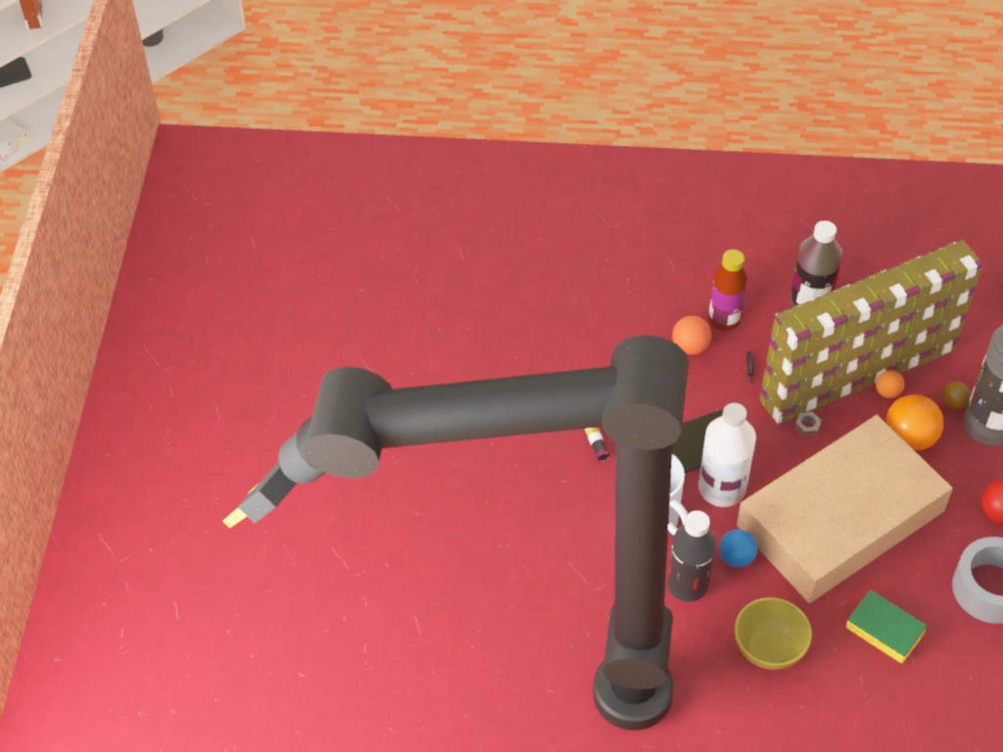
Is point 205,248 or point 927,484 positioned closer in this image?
point 927,484

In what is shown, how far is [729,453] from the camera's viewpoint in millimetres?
2344

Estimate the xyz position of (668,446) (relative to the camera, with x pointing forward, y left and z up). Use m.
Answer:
(1.788, -0.169, -0.071)

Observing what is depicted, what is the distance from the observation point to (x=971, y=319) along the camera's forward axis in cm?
263.8

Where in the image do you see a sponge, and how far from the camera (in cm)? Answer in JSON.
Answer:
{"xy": [885, 626], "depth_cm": 230.6}

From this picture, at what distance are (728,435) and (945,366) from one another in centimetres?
44.2

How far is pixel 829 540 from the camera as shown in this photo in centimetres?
234.2

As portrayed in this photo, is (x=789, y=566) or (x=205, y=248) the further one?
(x=205, y=248)

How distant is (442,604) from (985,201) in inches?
43.57

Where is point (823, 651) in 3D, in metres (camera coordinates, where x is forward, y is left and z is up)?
(2.312, -0.422, -0.362)

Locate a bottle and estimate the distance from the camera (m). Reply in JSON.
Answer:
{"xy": [692, 558], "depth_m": 2.268}

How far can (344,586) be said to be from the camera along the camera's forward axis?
237.7cm

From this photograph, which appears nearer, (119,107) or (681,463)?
(681,463)

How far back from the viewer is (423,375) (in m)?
2.59

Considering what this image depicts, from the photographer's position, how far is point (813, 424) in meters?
2.52

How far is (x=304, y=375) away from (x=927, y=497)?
2.967 ft

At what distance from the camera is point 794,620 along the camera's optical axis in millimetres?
2312

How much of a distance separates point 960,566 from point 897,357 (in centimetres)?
34.9

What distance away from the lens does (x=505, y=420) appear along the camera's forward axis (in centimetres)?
174.1
